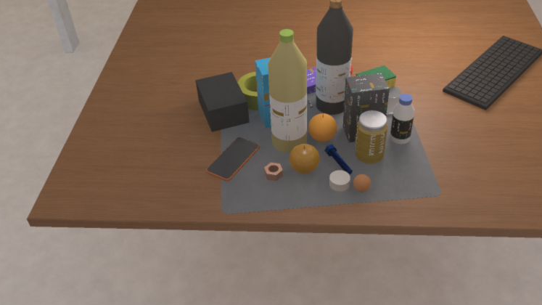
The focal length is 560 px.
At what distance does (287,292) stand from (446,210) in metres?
0.864

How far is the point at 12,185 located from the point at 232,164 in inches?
56.75

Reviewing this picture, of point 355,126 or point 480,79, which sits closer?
point 355,126

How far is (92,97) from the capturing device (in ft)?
5.171

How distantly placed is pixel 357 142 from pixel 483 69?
0.521m

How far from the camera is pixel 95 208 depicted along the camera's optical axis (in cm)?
126.7

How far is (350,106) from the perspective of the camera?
1.322 meters

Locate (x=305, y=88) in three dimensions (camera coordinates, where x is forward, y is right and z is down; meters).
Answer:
(1.274, 0.080, -0.147)

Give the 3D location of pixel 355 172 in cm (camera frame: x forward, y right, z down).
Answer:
(131.4, 19.9, 4.7)

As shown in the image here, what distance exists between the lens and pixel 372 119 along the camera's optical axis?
1274 mm

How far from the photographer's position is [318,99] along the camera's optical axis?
4.818 feet

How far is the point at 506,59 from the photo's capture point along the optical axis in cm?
160.0

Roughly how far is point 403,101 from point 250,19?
0.746 metres

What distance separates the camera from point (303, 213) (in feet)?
4.034

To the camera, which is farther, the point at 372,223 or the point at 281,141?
the point at 281,141

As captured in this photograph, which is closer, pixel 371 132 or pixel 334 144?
pixel 371 132

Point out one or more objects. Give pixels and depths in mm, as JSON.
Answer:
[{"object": "bottle", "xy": [402, 120], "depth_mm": 1329}, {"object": "box", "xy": [222, 102], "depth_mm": 1420}, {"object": "bolt", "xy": [337, 158], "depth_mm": 1324}, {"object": "keyboard", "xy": [493, 72], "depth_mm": 1558}]

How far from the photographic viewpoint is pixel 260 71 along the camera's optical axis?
134.4 centimetres
